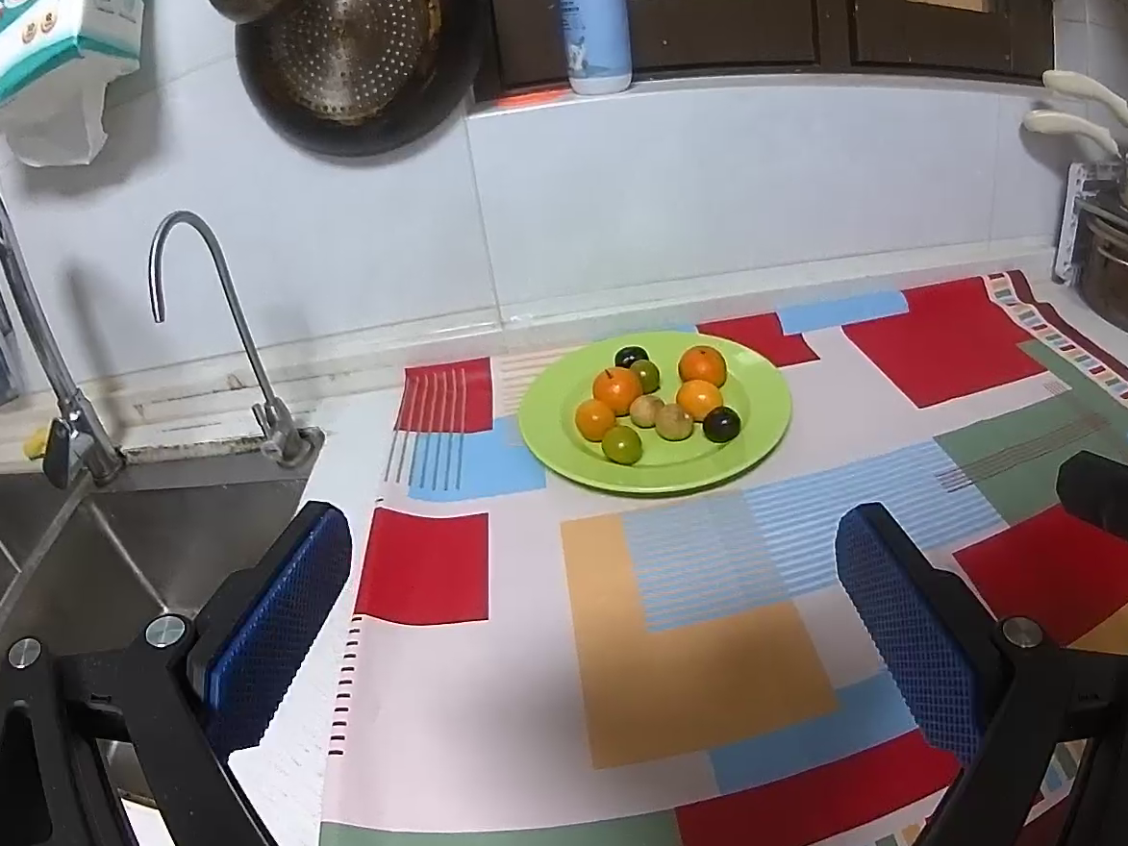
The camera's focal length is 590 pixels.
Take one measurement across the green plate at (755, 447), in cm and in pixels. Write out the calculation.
Actual size ~ 21.9 cm
Edge pixels: (517, 419), (792, 409)
Size in pixels = sqrt((792 - 517)**2 + (419 - 409)**2) = 275 px
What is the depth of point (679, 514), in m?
0.380
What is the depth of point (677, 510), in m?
0.384
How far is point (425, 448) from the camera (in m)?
0.464
